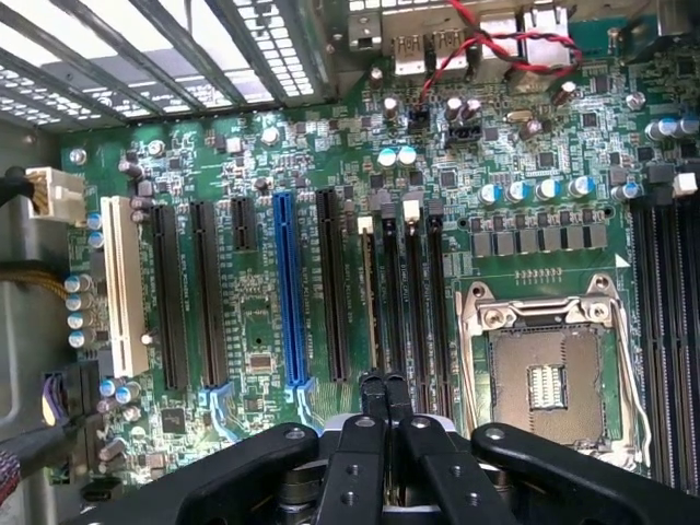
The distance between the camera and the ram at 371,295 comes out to 0.204 m.
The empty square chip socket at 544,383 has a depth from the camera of 0.200 m.
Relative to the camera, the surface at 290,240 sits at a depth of 0.199 m.
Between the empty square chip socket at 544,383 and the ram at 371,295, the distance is 0.090 m.
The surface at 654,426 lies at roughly 0.193 m from the camera.
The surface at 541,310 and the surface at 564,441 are 0.062 m apart.
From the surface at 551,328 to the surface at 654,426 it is 0.063 m.
